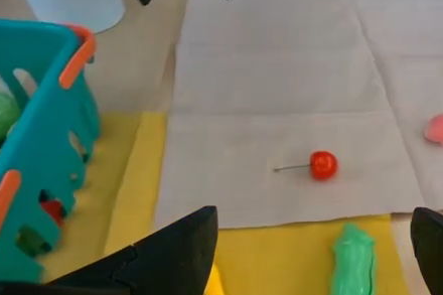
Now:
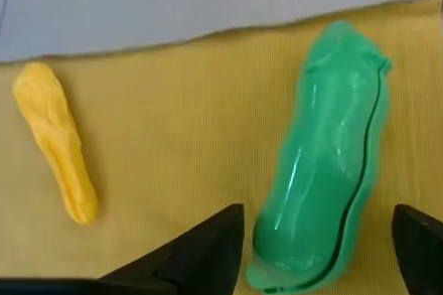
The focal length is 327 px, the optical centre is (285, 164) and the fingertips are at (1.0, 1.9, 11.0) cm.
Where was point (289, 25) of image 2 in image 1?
[325, 221]
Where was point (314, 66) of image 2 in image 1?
[345, 244]
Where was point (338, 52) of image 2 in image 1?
[355, 237]
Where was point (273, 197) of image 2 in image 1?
out of view
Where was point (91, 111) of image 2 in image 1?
[223, 259]
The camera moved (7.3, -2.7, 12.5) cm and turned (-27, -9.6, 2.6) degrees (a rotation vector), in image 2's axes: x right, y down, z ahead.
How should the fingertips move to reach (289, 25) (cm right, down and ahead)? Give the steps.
Match in image 1: (325, 221)
Lens distortion: small
Corrected for the turn = (325, 221) rotated by (27, 9.6, -2.6) degrees = (385, 59)
Shift in x = 385 - 289 = 96 px
Pixels from centre = 385 - 285 = 100 px
Depth = (focal length * move right - pixels from centre * move ahead) / shift = (327 * 7.3 - 100 * 12.5) / 96 = (2387.1 - 1250) / 96 = 1137.1 / 96 = 11.8 cm
Right of the camera = (x - centre x) * depth / focal length = (289 - 285) * 11.8 / 327 = 0.1 cm
Down from the camera = (y - centre y) * depth / focal length = (25 - 164) * 11.8 / 327 = -5.0 cm
From the fingertips = (right, down, depth) - fingertips = (0.1, -5.0, 11.8) - (1.0, 1.9, 11.0) = (-0.9, -6.9, 0.8) cm
Would the fingertips close on that exact spot? no
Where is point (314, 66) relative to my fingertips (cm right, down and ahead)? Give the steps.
Match in image 1: (345, 244)
Lens distortion: small
Corrected for the turn = (345, 244) rotated by (27, 9.6, -2.6) degrees = (405, 82)
Shift in x = 405 - 314 = 91 px
Pixels from centre = 405 - 285 = 120 px
Depth = (focal length * move right - pixels from centre * move ahead) / shift = (327 * 7.3 - 120 * 12.5) / 91 = (2387.1 - 1500) / 91 = 887.1 / 91 = 9.7 cm
Right of the camera = (x - centre x) * depth / focal length = (314 - 285) * 9.7 / 327 = 0.9 cm
Down from the camera = (y - centre y) * depth / focal length = (66 - 164) * 9.7 / 327 = -2.9 cm
From the fingertips = (right, down, depth) - fingertips = (0.9, -2.9, 9.7) - (1.0, 1.9, 11.0) = (-0.1, -4.8, -1.3) cm
Would the fingertips close on that exact spot? no
